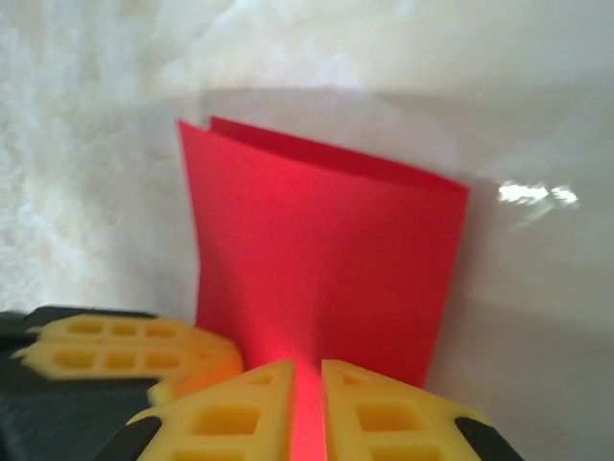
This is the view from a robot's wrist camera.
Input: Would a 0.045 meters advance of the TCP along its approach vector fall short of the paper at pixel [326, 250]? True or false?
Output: False
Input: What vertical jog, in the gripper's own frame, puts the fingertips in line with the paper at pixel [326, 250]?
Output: 0.025 meters up
